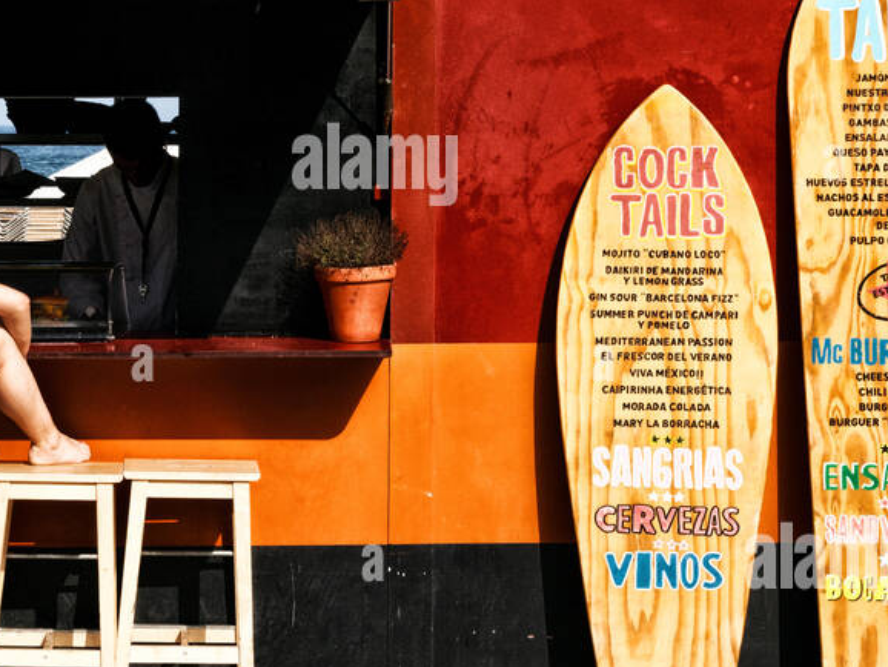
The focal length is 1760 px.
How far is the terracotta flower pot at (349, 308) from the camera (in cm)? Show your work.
Edges: (313, 269), (395, 269)
Real size ~ 23.3 cm
Apparent size = 395 - 313 = 82 px
Depth = focal length * real size / apparent size = 1760 * 23.3 / 82 = 500.1 cm
